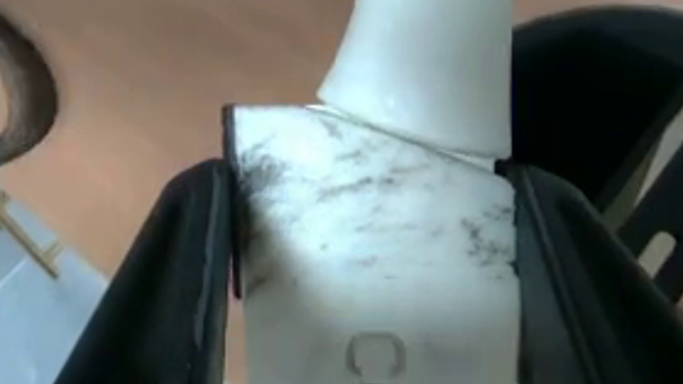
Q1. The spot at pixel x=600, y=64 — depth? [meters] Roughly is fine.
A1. 0.28

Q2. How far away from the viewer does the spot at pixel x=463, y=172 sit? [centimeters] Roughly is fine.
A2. 14

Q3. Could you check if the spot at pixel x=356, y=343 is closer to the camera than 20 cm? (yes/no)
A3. yes

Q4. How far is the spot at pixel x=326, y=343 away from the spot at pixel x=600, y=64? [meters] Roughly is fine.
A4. 0.18

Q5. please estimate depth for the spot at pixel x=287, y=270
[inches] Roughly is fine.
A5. 5

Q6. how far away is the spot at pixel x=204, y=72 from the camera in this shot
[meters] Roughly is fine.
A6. 0.57

